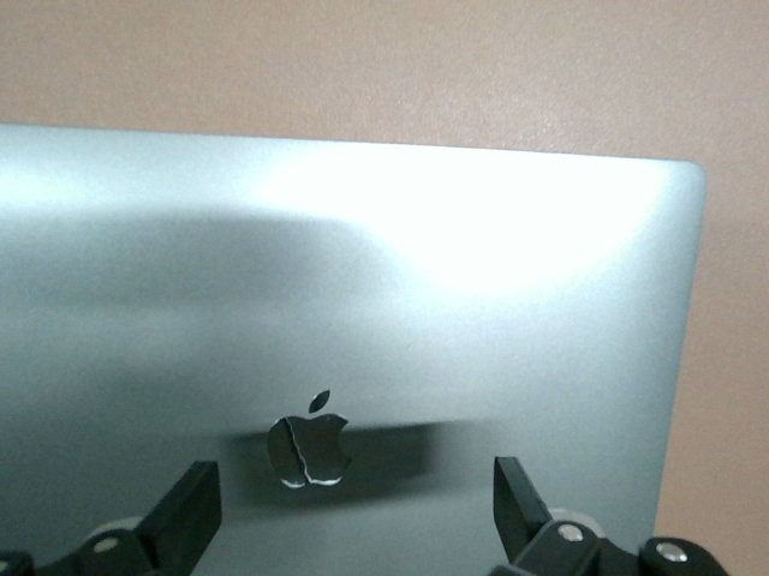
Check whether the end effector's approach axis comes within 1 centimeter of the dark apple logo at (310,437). Nope
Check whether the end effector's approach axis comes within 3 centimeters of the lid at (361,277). Nope
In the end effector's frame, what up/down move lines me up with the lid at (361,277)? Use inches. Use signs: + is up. 2.6
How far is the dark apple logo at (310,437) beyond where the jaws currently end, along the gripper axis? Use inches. 0.4
